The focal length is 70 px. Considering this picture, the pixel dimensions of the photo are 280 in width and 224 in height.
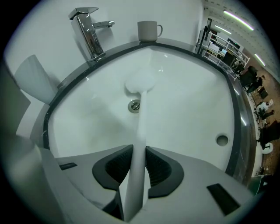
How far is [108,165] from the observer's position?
0.049 metres

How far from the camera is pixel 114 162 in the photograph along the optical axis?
58 millimetres

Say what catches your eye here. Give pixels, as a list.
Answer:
- chrome faucet (89,33)
- white mug (149,31)
- drain (135,106)
- white sink (188,109)
- cleaning brush (141,82)

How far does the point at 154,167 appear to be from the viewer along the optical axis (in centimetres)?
7.1

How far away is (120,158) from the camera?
6.8cm
